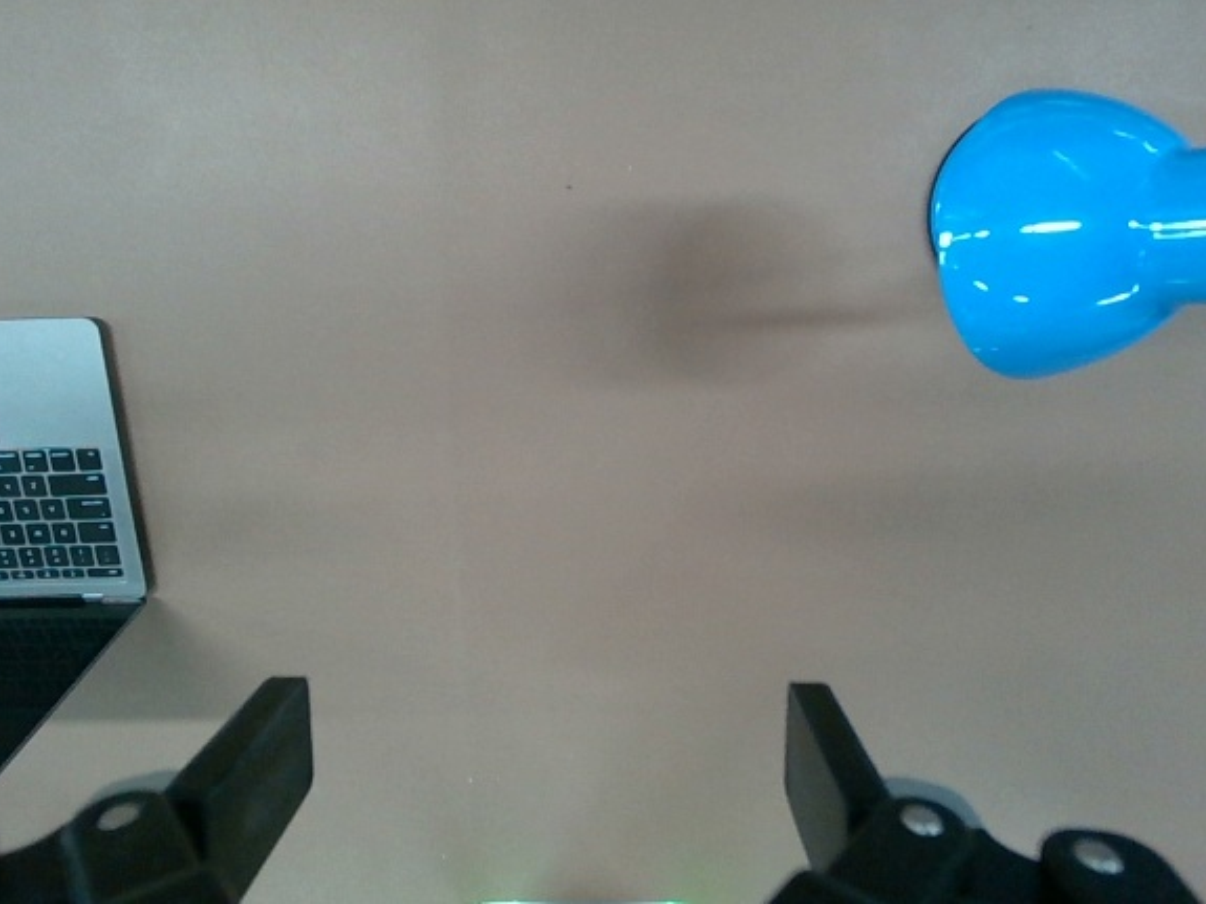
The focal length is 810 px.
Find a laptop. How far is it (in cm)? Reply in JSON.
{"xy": [38, 531], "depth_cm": 58.9}
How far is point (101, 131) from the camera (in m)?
0.531
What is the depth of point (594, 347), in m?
0.567
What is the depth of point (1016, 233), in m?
0.309
